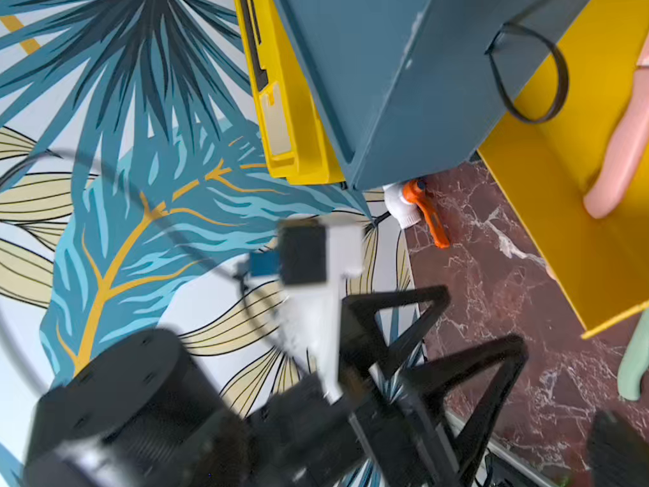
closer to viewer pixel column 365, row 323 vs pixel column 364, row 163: pixel column 364, row 163
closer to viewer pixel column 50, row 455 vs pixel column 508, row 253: pixel column 50, row 455
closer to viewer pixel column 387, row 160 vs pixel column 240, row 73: pixel column 387, row 160
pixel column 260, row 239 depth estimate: 67.3cm
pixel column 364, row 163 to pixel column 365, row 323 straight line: 15.5cm
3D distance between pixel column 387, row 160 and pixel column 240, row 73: 50.8cm
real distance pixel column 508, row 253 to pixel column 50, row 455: 38.7cm
